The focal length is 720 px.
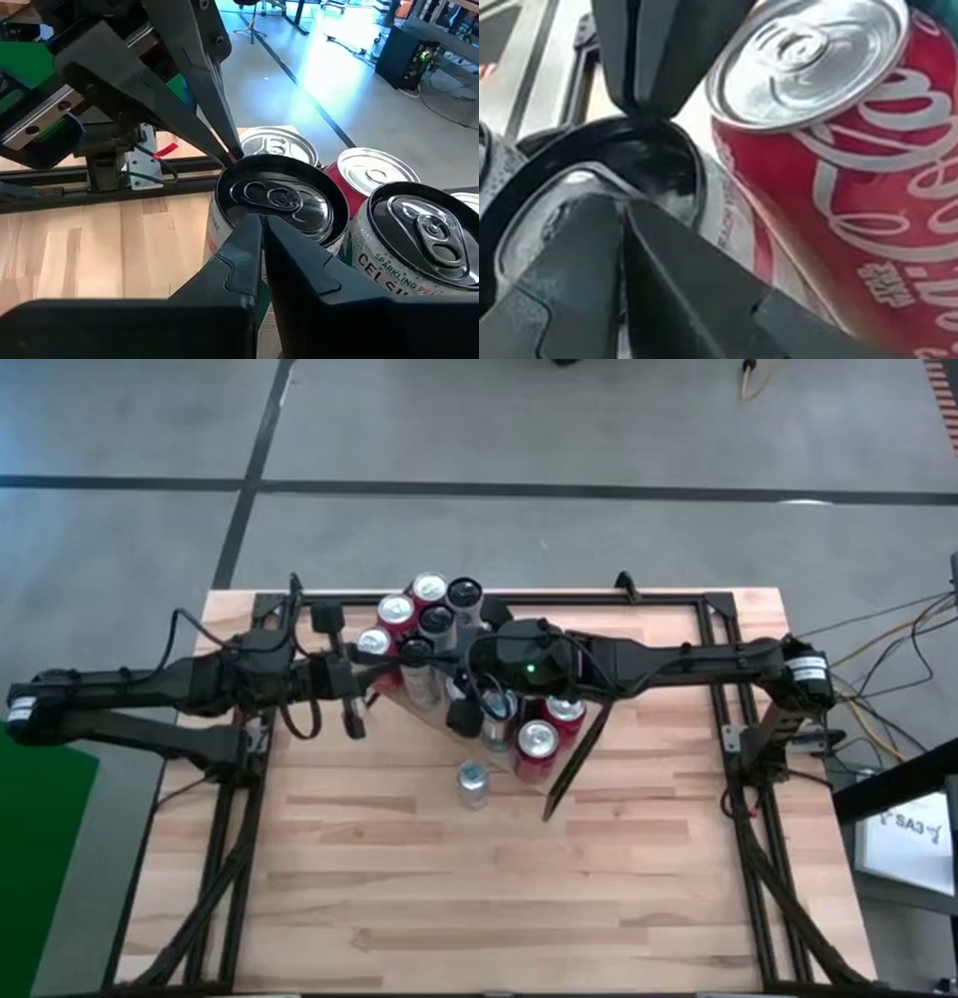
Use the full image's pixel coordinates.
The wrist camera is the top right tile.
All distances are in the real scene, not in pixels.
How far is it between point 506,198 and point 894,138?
0.289 feet

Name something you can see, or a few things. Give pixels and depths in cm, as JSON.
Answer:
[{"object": "Coca-Cola can", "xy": [881, 196], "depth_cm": 18.1}]

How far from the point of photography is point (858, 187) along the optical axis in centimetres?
17.9

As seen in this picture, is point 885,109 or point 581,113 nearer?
point 885,109

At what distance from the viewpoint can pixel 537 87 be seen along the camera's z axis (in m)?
2.466

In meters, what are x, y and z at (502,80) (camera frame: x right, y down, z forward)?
(-0.819, -0.371, 2.631)

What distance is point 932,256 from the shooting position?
0.199 meters

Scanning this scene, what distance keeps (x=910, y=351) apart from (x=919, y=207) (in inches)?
2.43

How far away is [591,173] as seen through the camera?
0.141m

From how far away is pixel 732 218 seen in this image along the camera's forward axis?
0.129 metres

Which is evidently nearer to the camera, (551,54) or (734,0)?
(734,0)

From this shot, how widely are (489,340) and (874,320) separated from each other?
17.2 centimetres

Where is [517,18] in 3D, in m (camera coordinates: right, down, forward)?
(-0.843, -0.678, 2.912)

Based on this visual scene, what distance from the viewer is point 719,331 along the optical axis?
6.9cm

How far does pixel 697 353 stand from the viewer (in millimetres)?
71

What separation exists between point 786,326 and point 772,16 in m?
0.142

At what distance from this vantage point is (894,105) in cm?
17.3

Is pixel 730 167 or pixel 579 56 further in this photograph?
pixel 579 56
